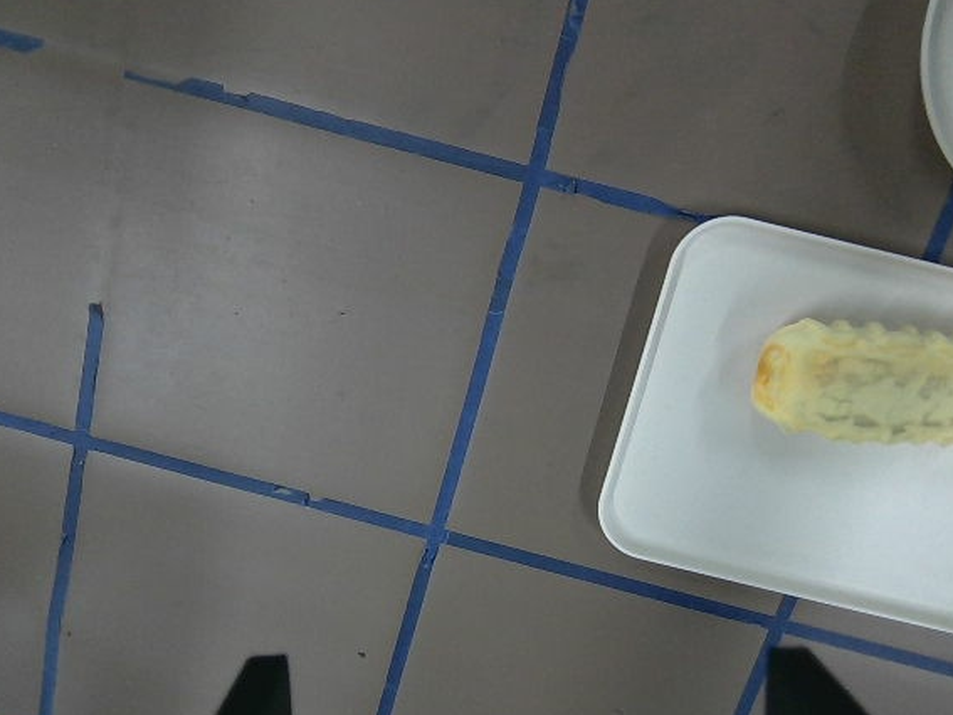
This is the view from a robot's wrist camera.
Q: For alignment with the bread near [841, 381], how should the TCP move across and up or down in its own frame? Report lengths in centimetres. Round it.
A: 20 to the right, then 3 up
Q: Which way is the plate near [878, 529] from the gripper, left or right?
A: right
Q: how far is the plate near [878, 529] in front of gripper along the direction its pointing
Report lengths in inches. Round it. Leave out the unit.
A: 13
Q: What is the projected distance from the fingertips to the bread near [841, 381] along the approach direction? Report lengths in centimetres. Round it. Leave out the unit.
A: 28
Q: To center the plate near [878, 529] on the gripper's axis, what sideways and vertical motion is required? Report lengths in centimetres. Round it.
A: 25 to the right, then 7 down
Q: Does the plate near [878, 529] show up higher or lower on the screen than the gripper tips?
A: higher
